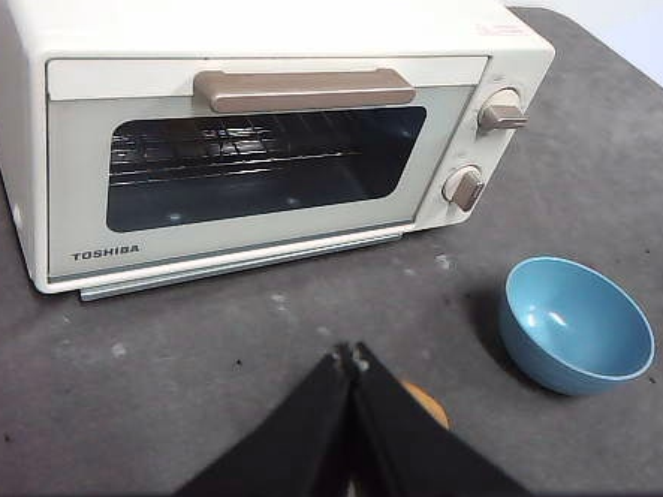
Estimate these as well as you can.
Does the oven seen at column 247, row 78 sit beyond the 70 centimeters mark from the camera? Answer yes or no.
no
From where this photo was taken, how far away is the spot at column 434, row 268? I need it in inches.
23.6
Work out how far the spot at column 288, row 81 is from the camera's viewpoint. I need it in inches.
15.2
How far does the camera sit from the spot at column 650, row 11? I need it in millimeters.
1363
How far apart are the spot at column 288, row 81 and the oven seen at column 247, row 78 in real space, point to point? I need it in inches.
0.9
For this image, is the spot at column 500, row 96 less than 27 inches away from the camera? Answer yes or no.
yes
